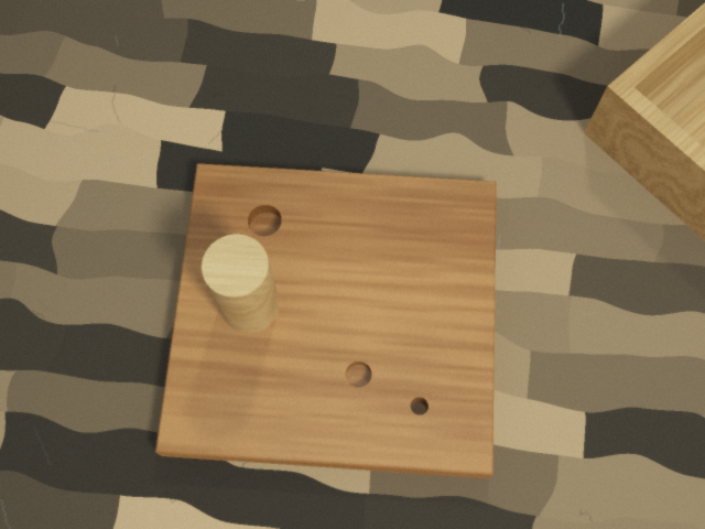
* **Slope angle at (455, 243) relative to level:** 0 deg
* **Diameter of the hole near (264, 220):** 11 mm
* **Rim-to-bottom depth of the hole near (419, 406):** 8 mm
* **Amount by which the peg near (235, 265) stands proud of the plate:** 36 mm
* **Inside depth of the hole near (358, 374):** 4 mm
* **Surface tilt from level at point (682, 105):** 0 deg
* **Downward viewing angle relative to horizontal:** 70 deg
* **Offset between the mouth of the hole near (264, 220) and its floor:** 6 mm
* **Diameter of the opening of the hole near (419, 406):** 5 mm
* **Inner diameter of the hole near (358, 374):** 8 mm
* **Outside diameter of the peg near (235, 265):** 18 mm
